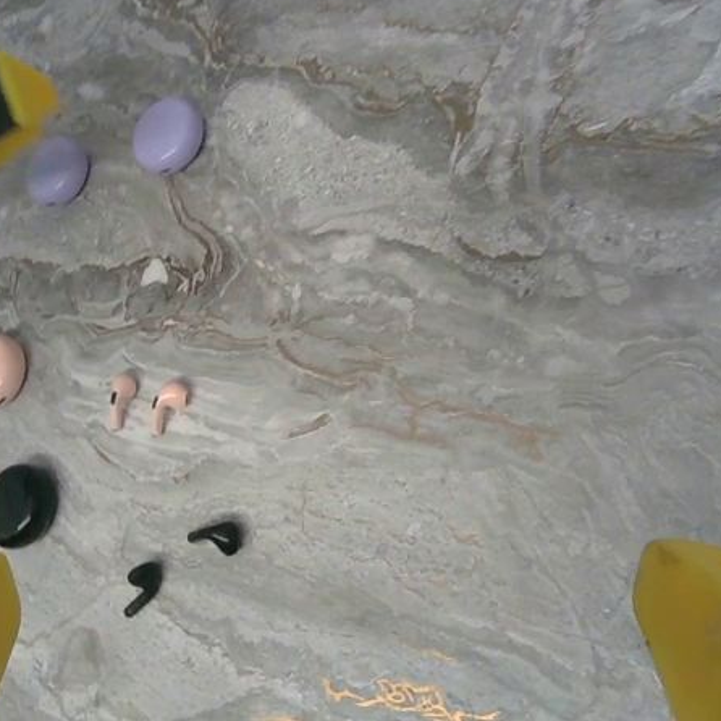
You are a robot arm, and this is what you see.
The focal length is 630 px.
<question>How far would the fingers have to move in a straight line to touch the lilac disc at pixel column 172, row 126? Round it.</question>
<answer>0.35 m</answer>
